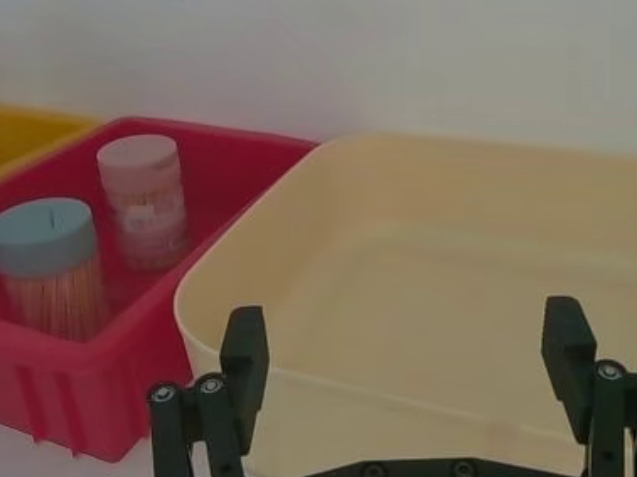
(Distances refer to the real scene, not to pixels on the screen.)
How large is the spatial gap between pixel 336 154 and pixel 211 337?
178mm

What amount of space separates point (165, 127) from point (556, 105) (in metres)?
0.286

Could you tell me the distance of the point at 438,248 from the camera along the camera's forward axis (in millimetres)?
467

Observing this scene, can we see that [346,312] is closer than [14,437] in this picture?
No

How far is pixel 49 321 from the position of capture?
35.6cm

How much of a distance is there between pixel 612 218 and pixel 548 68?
11.0cm

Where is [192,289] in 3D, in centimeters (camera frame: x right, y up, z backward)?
(-5.6, -2.2, -31.1)

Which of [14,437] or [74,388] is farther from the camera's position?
[14,437]

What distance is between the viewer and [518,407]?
1.127 feet

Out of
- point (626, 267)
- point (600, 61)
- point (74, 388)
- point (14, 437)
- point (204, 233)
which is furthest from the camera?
point (204, 233)

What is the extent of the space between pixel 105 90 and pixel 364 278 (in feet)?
0.884

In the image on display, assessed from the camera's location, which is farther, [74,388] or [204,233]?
[204,233]

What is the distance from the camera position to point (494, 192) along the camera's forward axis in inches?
17.73

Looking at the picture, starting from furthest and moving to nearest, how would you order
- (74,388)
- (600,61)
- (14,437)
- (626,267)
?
(626,267) → (600,61) → (14,437) → (74,388)

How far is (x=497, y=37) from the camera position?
1.326 feet

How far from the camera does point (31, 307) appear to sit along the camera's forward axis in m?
0.354

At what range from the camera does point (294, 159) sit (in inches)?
18.71

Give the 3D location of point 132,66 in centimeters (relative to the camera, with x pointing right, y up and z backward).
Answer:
(-14.5, 13.5, -52.2)

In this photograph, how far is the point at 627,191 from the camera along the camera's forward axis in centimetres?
41.2

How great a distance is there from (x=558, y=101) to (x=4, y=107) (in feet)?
1.436

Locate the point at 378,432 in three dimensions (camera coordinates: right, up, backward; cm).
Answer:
(2.1, -6.7, -23.7)

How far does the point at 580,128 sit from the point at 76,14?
0.384 metres

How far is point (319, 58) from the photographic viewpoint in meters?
0.461
